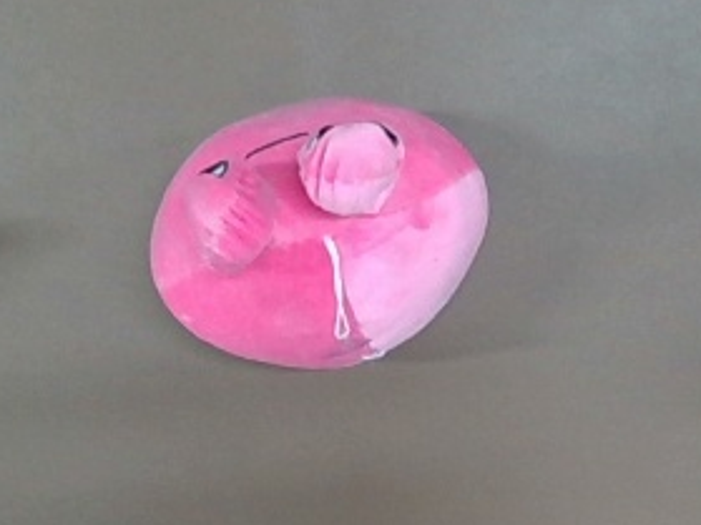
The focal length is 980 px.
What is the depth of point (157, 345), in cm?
64.3
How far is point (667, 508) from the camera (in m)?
0.650
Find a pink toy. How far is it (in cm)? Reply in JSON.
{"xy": [317, 232], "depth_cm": 47.4}
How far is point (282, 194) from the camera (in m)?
0.468
